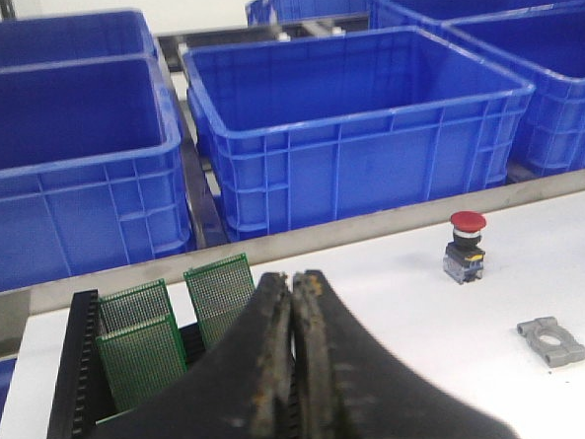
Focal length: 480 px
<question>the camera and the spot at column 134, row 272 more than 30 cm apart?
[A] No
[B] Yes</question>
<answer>B</answer>
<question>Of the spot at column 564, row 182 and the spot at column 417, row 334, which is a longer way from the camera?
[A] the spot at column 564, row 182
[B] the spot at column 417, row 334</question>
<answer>A</answer>
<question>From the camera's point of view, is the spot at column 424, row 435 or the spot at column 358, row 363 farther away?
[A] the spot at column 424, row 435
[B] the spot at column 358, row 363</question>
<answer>B</answer>
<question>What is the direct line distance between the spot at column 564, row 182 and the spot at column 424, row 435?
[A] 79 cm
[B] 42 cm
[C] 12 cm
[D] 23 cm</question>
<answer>A</answer>
